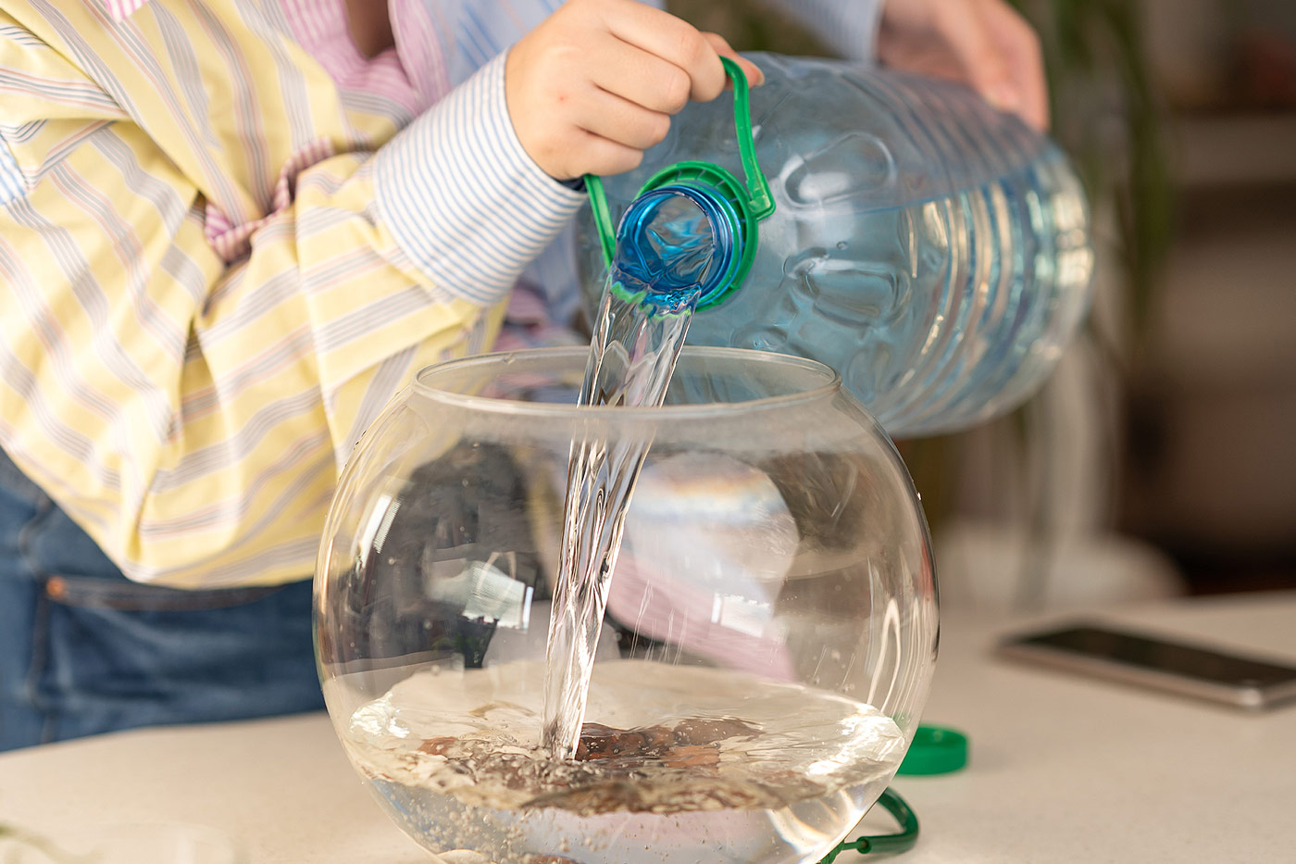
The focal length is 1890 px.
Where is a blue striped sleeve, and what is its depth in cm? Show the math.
Location: (468, 193)
Opposite edges: (450, 93), (492, 304)
Size in the image = √((492 − 450)² + (304 − 93)²) = 215 px
Physical size ≈ 8.6 cm
Distance from the camera = focal length × physical size ÷ size in the image = 1890 × 8.6 ÷ 215 = 75.6 cm
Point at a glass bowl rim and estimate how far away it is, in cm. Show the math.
Location: (625, 411)
Opposite edges: (411, 384), (839, 384)
Size in the image = 839 − 411 = 428 px
Physical size ≈ 13.4 cm
Distance from the camera = focal length × physical size ÷ size in the image = 1890 × 13.4 ÷ 428 = 59.2 cm
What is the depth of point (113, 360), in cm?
78.1
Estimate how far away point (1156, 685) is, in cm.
89.1
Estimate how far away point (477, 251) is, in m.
0.773
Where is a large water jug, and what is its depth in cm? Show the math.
Location: (859, 238)
Opposite edges: (591, 180), (1089, 292)
Size in the image = √((1089 − 591)² + (292 − 180)²) = 510 px
Physical size ≈ 21.3 cm
Distance from the camera = focal length × physical size ÷ size in the image = 1890 × 21.3 ÷ 510 = 78.9 cm
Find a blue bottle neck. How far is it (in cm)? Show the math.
Location: (678, 244)
Opposite edges: (613, 272), (736, 219)
Size in the image = √((736 − 613)² + (272 − 219)²) = 134 px
Physical size ≈ 4.7 cm
Distance from the camera = focal length × physical size ÷ size in the image = 1890 × 4.7 ÷ 134 = 66.3 cm
